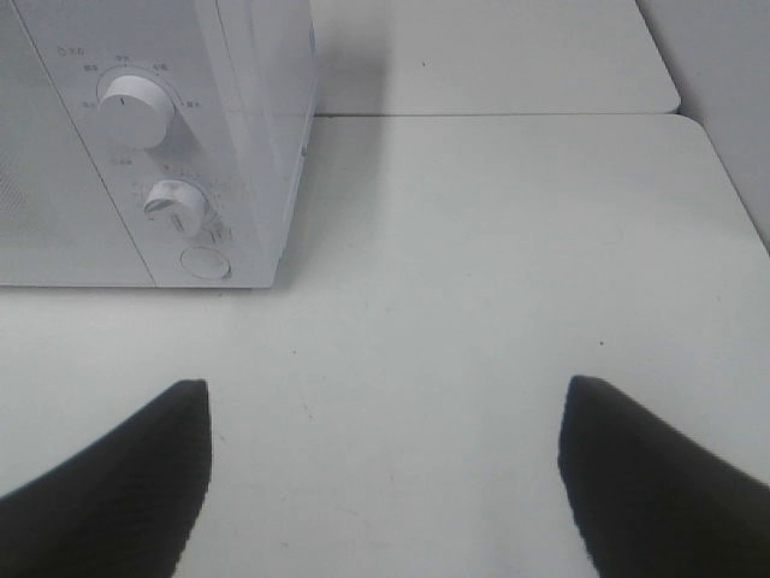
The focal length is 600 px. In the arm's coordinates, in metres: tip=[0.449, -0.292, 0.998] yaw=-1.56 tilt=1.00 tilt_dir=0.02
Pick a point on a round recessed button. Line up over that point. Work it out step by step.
Round recessed button: at (201, 261)
Spot straight below the gripper: below the image
Offset right in the image ≈ -0.133 m
Offset up in the image ≈ 0.221 m
Image right, in the arm's axes = (cos(yaw), sin(yaw)) = (cos(-1.56), sin(-1.56)) = (0.011, -1.000)
Image up, in the arm's axes = (-sin(yaw), cos(yaw)) = (1.000, 0.011)
Move = offset right × image right + offset up × image up = -0.133 × (0.011, -1.000) + 0.221 × (1.000, 0.011) = (0.220, 0.135) m
Goal = tip + move = (0.449, -0.292) + (0.220, 0.135) = (0.669, -0.157) m
Length of the move = √(0.220² + 0.135²) = 0.258 m
Lined up to begin with (within 0.02 m)? 0.258 ≥ 0.02, so no
